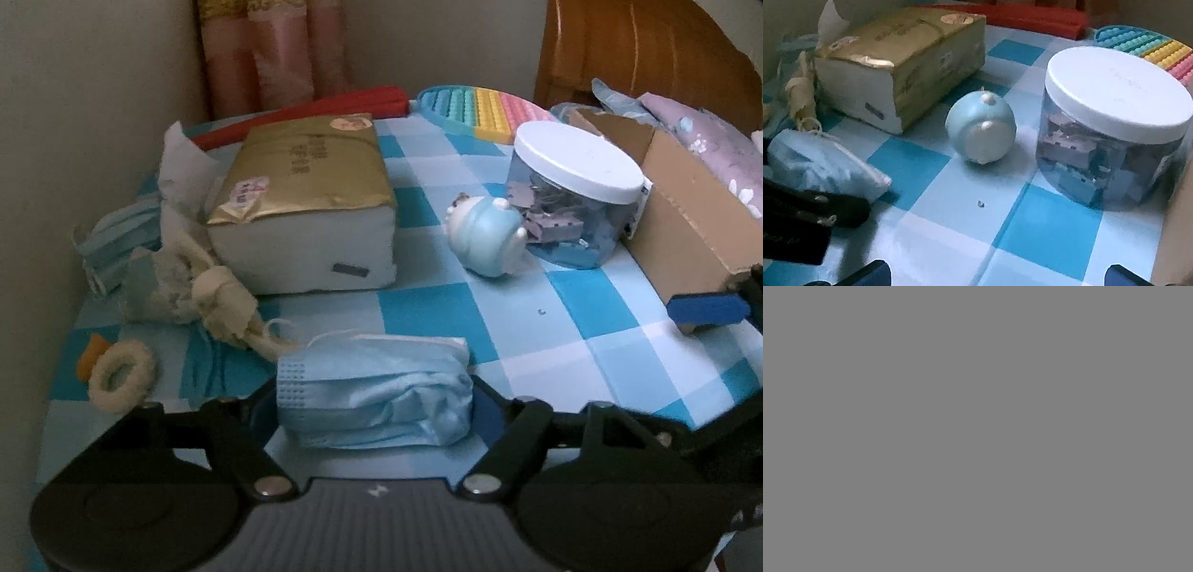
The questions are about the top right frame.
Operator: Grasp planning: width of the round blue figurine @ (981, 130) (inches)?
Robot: 1.8in.
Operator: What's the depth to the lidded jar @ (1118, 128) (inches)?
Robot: 6.6in.
